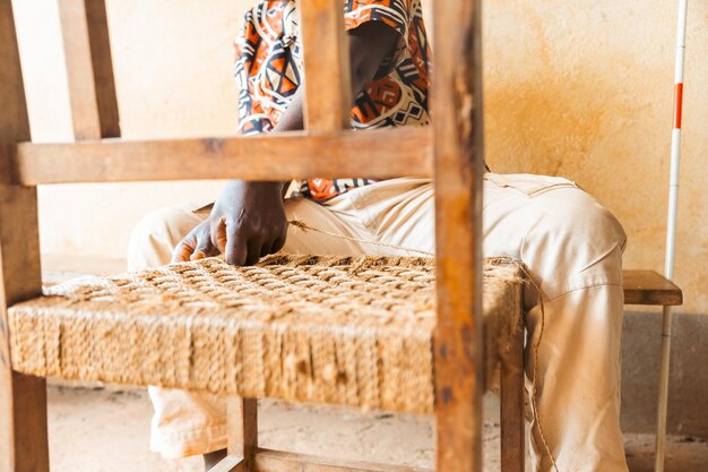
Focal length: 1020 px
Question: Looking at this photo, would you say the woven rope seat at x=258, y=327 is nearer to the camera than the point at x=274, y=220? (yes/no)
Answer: Yes

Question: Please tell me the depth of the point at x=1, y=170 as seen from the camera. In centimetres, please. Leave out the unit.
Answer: 108

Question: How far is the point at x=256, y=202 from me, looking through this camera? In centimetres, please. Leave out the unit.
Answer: 140

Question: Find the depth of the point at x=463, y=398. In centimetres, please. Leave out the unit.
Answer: 97

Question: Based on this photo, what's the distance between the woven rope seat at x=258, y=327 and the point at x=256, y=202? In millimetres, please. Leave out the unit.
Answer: 409

